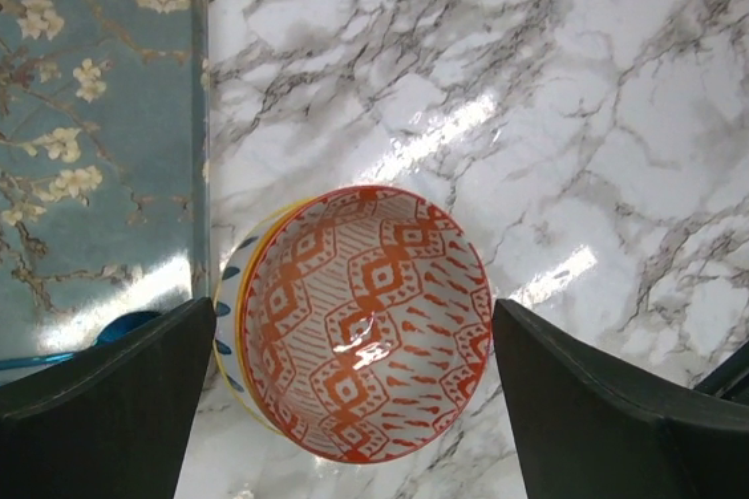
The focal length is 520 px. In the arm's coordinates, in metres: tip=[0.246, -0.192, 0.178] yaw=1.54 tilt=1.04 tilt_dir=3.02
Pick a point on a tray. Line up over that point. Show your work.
Tray: pixel (76, 63)
Where the gripper would land: (324, 317)
Error right in the image ≈ -0.141 m
Error up in the image ≈ 0.143 m
Image right, in the arm's axes = (cos(yaw), sin(yaw)) = (cos(1.54), sin(1.54)) = (0.031, 1.000)
Image up, in the arm's axes = (-sin(yaw), cos(yaw)) = (-1.000, 0.031)
Move = error right × image right + error up × image up = -0.141 × (0.031, 1.000) + 0.143 × (-1.000, 0.031) = (-0.147, -0.137) m
Goal = tip + move = (0.246, -0.192) + (-0.147, -0.137) = (0.099, -0.329) m
Distance to move = √((-0.147)² + (-0.137)²) = 0.201 m
Lined up to begin with (within 0.02 m)? 0.201 ≥ 0.02, so no
